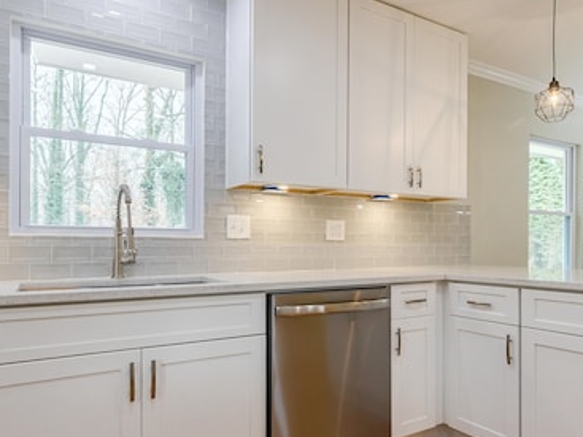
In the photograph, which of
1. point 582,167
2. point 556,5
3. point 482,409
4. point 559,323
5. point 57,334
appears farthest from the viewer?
point 582,167

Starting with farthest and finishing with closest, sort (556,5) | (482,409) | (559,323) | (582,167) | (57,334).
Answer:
(582,167) → (556,5) → (482,409) → (559,323) → (57,334)

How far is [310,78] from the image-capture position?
2.38m

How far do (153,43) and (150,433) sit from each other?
1.75m

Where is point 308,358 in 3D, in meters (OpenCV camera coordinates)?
(0.08, 0.60, 1.94)

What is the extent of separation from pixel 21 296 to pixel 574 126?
446 cm

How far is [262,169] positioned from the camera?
7.33 ft

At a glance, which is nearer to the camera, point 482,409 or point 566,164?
point 482,409

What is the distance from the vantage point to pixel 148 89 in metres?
2.39

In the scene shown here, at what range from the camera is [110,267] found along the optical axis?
2.16 metres

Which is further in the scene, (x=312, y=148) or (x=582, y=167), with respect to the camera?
(x=582, y=167)

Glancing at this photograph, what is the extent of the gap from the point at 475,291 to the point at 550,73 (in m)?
2.28

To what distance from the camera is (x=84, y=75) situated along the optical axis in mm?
2263

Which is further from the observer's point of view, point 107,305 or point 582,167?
point 582,167

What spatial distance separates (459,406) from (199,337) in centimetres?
143

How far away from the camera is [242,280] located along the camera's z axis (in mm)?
2002

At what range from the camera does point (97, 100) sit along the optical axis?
2.27 meters

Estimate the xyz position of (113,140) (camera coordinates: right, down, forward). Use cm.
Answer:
(-83, -36, 226)

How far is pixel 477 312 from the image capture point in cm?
222

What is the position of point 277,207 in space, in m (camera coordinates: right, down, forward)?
(-0.07, -0.06, 2.60)

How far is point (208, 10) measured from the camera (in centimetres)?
247

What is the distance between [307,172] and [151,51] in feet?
3.09

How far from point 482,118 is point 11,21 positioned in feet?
9.75
